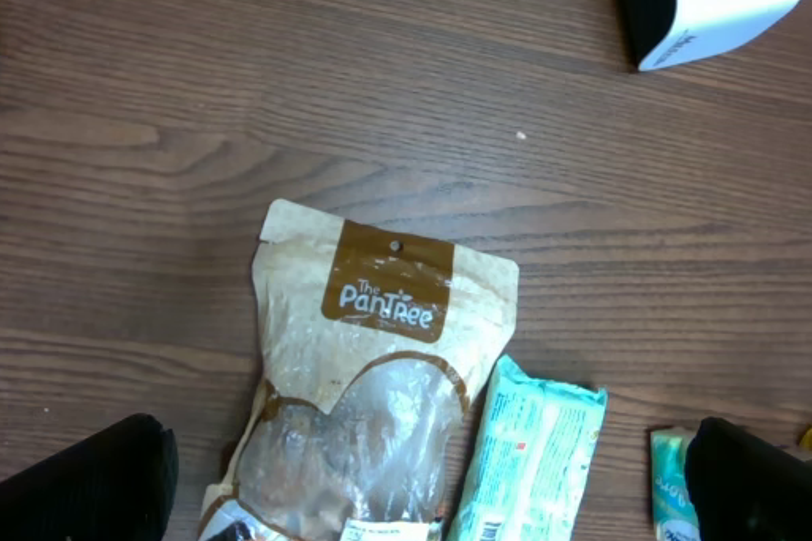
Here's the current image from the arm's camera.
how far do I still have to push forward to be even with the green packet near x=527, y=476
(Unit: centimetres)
15.1 cm.
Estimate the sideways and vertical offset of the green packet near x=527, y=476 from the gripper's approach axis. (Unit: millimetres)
68 mm right, 179 mm down.
